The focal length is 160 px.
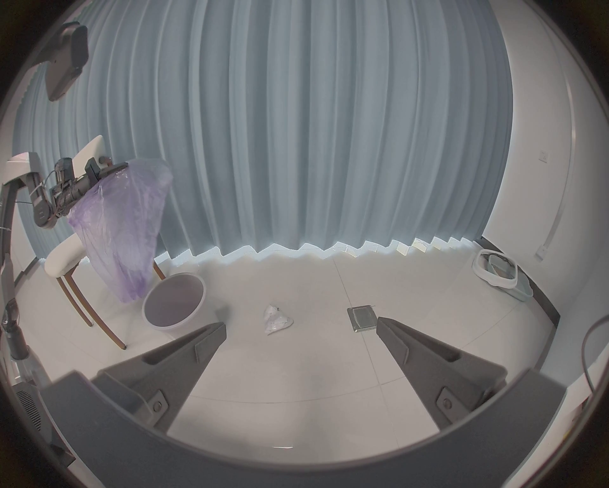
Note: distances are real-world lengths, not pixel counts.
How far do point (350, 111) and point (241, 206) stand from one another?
710 millimetres

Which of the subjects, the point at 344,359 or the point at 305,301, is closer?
the point at 344,359

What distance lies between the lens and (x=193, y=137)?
0.60m

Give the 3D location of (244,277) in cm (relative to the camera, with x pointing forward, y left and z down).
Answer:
(78.5, 29.7, 16.4)

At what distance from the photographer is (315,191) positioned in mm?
800

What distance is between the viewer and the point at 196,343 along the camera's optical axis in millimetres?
63

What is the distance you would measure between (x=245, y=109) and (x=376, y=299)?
978mm

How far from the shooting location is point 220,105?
532 millimetres

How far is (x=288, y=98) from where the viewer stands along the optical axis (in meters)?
0.53

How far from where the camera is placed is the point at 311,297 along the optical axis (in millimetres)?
691

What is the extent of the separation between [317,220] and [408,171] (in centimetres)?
55.1

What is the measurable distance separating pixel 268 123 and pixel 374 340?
993 millimetres

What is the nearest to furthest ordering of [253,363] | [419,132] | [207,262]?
[253,363]
[419,132]
[207,262]

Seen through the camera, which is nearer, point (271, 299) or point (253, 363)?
point (253, 363)

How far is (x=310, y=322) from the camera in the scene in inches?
23.38

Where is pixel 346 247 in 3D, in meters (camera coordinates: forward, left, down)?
(0.998, -0.265, 0.015)

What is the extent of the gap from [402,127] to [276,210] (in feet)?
2.53

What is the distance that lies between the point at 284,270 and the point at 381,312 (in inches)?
19.72

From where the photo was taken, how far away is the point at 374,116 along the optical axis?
1.944 feet

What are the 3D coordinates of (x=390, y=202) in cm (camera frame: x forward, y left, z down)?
(83.3, -48.2, -23.4)

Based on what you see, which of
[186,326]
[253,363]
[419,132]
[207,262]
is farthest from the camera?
[207,262]

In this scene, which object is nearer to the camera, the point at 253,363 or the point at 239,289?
the point at 253,363

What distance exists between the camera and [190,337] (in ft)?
0.21
